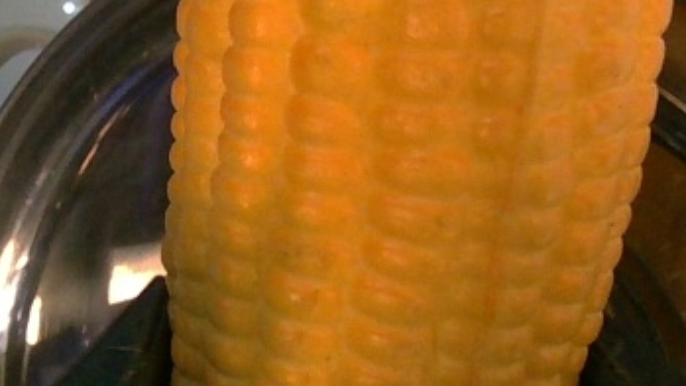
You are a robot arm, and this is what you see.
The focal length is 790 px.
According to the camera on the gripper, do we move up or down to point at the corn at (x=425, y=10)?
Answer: For the fingers to point right at the corn, the wrist-cam view says move up.
